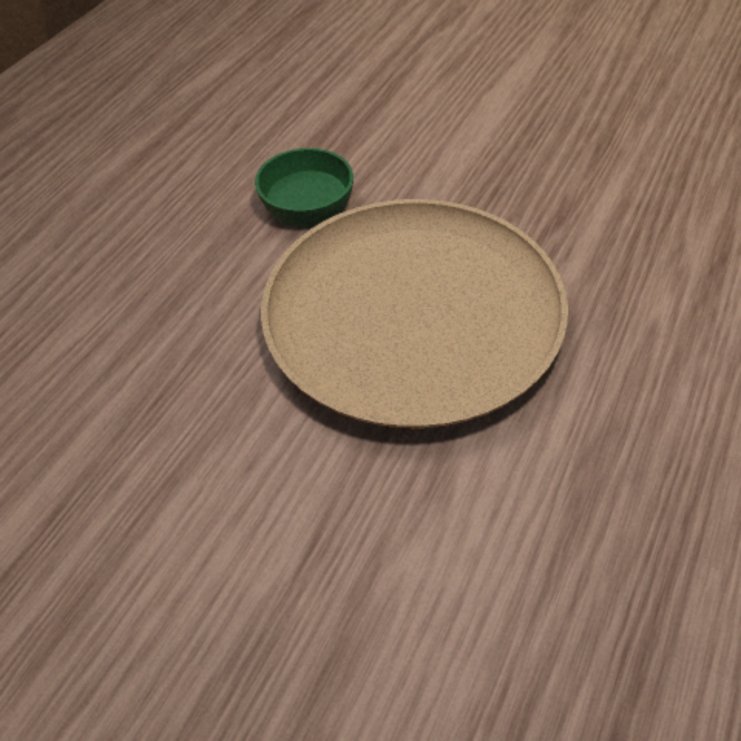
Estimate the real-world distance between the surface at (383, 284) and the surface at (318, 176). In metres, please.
0.11 m

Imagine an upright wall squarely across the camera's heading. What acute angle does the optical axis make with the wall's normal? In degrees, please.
52°

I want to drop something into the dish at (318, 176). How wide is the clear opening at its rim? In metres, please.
0.06 m

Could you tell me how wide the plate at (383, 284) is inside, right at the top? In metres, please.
0.17 m

